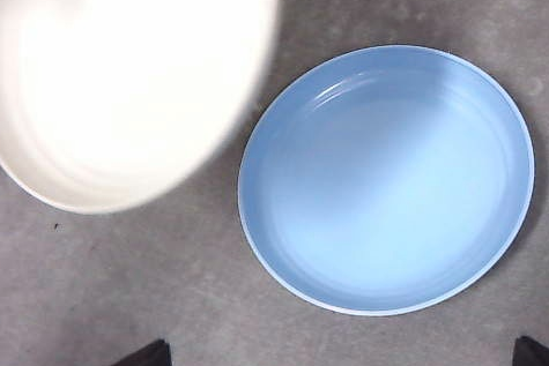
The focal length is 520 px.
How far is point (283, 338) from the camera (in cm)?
35.3
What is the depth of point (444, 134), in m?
0.373
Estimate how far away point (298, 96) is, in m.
0.391
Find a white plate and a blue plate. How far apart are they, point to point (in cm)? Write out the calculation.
White plate: at (113, 71), depth ≈ 30.3 cm
Blue plate: at (387, 180), depth ≈ 37.1 cm
Difference in the image plane ≈ 17.4 cm
Depth difference = 37.1 - 30.3 = 6.8 cm
Distance = sqrt(difference in the image plane^2 + depth difference^2) = sqrt(17.4^2 + 6.8^2) = 18.7 cm
